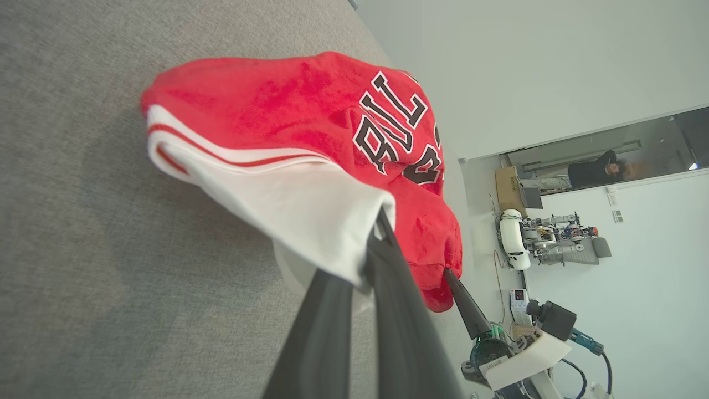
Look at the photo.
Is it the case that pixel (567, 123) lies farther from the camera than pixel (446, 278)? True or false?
True.

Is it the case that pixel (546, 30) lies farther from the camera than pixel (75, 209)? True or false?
True.

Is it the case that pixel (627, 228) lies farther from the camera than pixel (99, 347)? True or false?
True.

